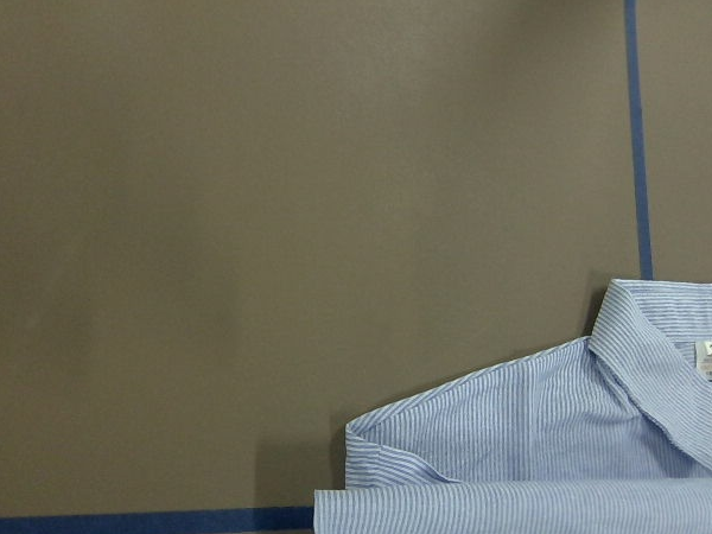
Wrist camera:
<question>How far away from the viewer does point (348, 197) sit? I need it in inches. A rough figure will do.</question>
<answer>11 inches</answer>
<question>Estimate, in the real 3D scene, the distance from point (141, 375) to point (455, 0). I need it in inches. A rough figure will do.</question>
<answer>11 inches</answer>
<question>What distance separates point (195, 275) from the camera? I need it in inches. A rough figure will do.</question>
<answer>10 inches</answer>
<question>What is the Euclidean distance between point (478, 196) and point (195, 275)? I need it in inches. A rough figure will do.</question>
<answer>6 inches</answer>
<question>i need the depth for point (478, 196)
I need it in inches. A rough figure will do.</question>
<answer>12 inches</answer>
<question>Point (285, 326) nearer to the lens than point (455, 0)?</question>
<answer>yes</answer>
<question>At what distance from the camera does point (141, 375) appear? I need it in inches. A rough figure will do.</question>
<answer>9 inches</answer>
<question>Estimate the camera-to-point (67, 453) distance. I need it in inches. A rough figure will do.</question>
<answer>9 inches</answer>
